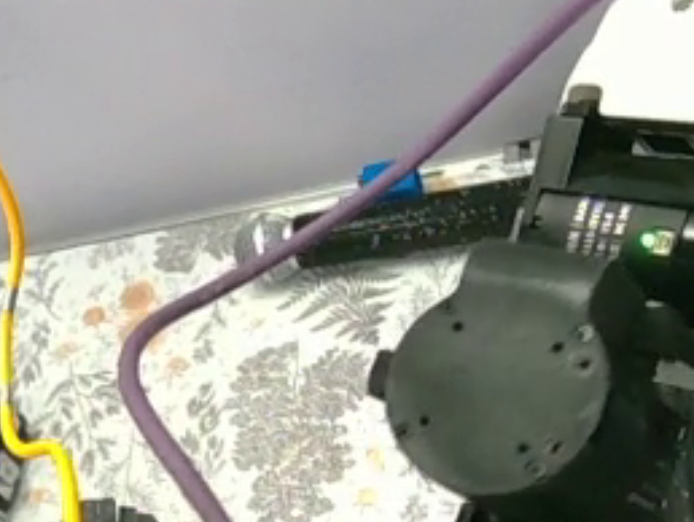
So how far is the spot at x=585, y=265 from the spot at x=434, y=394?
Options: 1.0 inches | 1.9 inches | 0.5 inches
1.9 inches
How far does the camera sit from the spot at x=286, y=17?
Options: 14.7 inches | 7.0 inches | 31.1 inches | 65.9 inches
31.1 inches
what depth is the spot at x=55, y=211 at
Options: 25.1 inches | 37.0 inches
37.0 inches
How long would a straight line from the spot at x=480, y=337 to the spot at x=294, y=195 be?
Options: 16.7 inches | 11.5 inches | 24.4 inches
24.4 inches
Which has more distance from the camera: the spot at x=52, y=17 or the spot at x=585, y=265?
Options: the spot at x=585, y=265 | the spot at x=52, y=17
the spot at x=52, y=17
